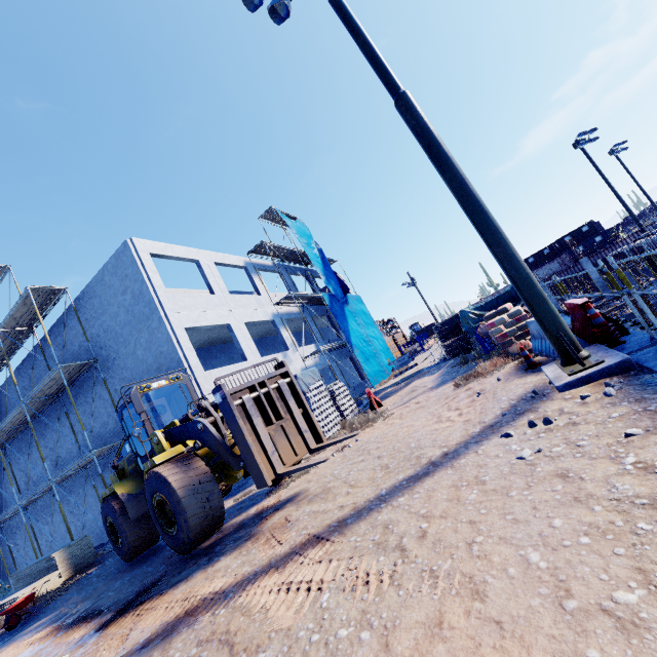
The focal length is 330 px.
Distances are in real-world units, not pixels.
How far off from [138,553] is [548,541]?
10834 mm

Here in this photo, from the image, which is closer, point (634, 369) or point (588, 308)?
point (634, 369)

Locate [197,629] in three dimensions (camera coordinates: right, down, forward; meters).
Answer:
(-1.48, 3.40, 3.71)

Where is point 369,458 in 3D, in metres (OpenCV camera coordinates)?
(0.88, 2.80, 7.09)

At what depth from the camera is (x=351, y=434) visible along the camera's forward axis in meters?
6.40

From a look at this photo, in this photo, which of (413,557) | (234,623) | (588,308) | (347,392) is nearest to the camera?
(413,557)

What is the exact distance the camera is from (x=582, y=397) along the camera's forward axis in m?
4.29

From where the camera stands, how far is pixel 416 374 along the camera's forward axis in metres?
18.0

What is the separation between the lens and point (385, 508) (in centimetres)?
426

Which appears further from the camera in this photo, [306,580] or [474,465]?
[474,465]

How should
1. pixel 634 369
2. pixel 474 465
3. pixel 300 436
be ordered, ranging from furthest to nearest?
pixel 300 436 → pixel 634 369 → pixel 474 465

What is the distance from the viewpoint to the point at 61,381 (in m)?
15.8

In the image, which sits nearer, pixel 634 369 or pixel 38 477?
pixel 634 369

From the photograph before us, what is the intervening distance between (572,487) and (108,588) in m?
10.3

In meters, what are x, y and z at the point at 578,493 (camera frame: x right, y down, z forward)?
(2.05, 1.35, 2.69)

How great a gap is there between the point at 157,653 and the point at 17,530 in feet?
91.1

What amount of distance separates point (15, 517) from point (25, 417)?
8.15m

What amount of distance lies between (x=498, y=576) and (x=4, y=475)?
31.4 m

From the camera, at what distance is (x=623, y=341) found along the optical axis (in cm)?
549

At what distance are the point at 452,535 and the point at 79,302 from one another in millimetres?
19735

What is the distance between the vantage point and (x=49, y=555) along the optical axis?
1182 cm

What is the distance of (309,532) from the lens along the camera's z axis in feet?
15.8

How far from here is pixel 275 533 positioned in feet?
17.7
